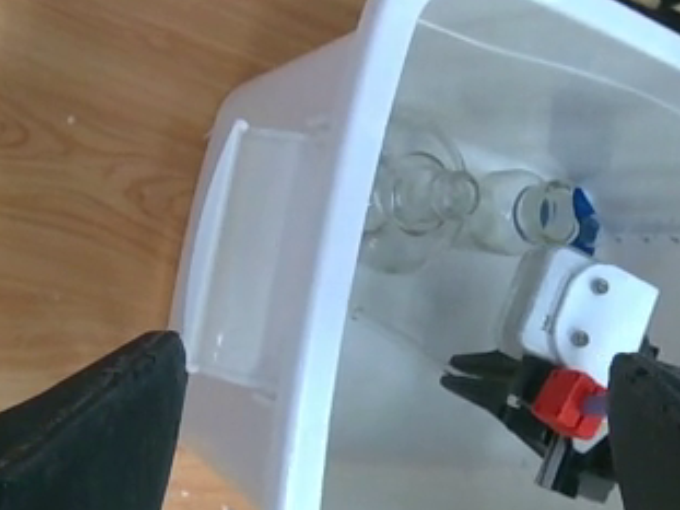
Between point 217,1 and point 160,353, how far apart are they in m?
0.31

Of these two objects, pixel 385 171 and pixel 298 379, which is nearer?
pixel 298 379

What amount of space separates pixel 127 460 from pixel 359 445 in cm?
35.7

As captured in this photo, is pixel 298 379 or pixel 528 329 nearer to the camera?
pixel 298 379

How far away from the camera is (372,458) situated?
1.555 feet

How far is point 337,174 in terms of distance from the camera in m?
0.25

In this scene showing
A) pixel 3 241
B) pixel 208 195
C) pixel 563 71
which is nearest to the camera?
pixel 208 195

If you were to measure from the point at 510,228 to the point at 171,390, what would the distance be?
31.5 cm

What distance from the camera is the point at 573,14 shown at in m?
0.29

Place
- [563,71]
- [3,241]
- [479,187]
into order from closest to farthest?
[563,71] < [3,241] < [479,187]

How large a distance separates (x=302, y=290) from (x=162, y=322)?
0.17 meters

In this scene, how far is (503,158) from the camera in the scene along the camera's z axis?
0.50m

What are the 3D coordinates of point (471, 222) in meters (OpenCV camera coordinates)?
(0.071, -0.018, 0.458)

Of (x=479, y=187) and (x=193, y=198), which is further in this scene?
(x=479, y=187)

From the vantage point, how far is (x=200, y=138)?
1.365 feet

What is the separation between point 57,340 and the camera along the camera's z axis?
38.7 centimetres

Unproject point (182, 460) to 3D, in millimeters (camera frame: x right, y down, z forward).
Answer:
(-76, 99, 418)

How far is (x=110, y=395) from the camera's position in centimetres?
11.5

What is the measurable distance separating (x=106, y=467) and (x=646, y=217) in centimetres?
46.4

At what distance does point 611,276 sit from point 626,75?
0.10 m

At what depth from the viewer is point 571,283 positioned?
0.29 metres

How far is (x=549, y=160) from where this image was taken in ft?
1.64

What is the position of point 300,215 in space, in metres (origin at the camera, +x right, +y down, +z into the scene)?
(-0.012, -0.012, 0.268)
